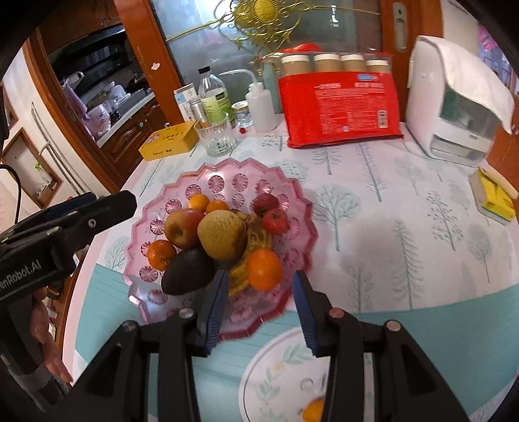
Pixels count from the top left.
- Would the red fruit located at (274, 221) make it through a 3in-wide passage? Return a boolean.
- True
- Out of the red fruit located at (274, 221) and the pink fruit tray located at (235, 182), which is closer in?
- The red fruit is closest.
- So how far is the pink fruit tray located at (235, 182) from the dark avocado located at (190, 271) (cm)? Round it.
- approx 16cm
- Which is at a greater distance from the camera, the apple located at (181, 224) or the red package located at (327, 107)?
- The red package, it's more distant.
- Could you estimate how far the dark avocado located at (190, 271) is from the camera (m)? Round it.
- I'd say 0.23m.
